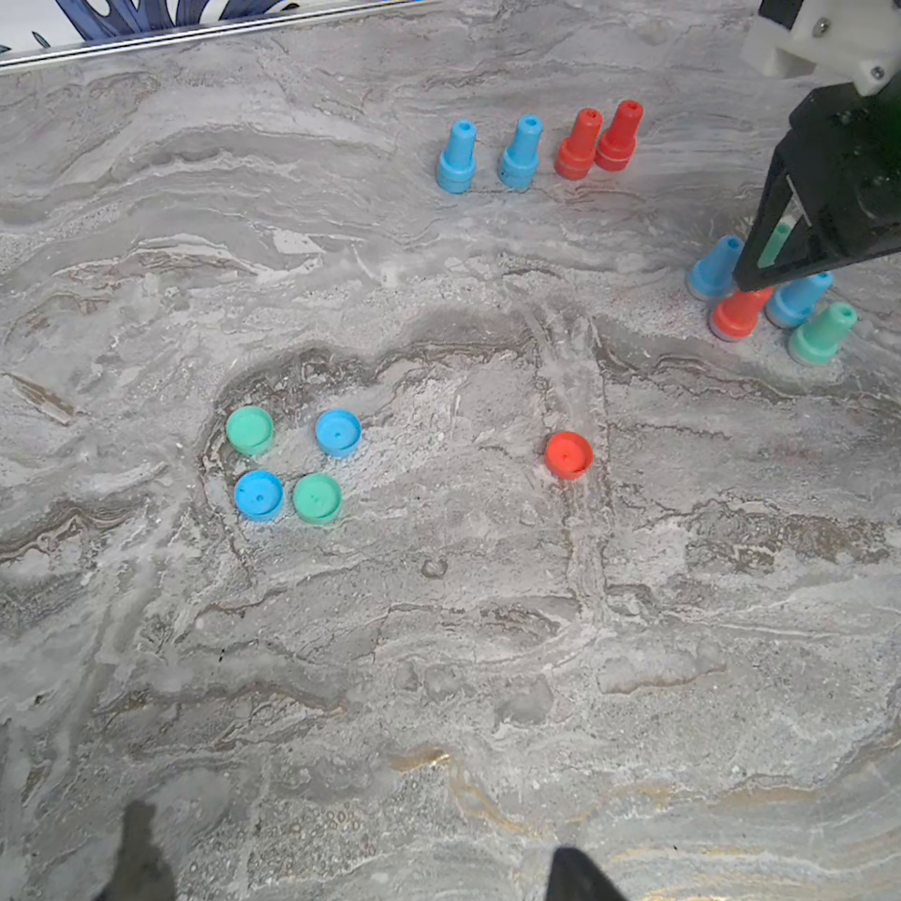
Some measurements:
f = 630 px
As seen in the photo, from the gripper the blue cap located at 258,485 is off to the left.
Horizontal direction the green cap located at 246,427 must be moved in the image to align with the gripper: right.
